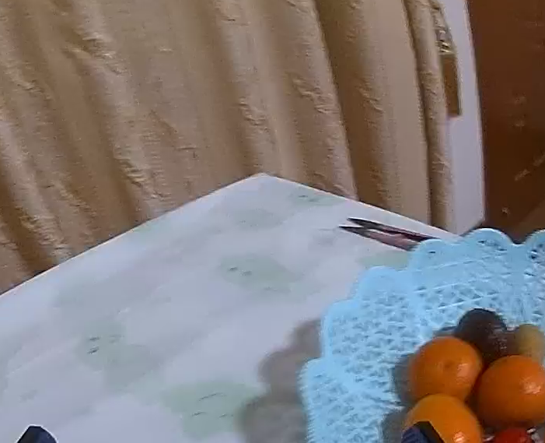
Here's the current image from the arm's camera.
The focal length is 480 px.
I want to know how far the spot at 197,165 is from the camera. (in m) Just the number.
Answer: 0.820
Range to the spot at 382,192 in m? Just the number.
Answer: 0.958
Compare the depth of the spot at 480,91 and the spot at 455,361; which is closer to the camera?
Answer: spot at 455,361
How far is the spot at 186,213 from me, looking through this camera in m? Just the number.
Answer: 0.518
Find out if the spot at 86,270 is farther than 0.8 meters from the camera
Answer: No.
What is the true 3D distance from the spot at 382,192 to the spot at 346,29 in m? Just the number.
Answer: 0.331
